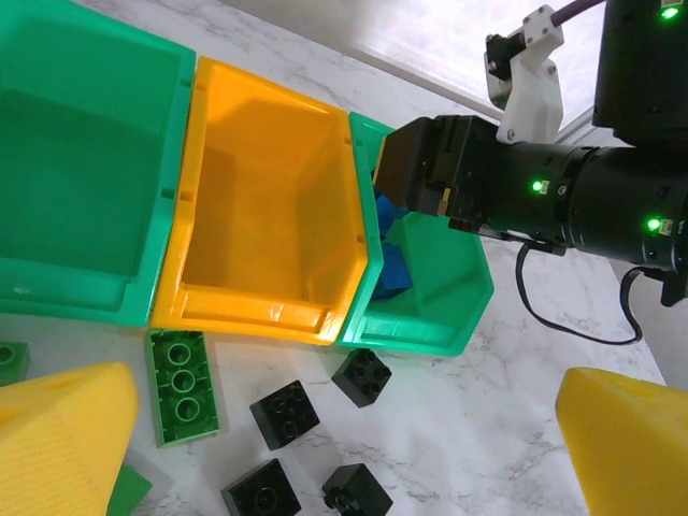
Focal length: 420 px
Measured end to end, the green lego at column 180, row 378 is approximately 62 mm.
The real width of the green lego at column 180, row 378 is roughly 32 mm.
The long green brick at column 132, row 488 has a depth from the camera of 197 mm.
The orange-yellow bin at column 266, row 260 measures 119 mm across.
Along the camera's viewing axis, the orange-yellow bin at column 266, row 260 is 327 mm out.
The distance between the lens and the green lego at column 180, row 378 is 246 mm.
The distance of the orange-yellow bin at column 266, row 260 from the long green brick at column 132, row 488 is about 173 mm.
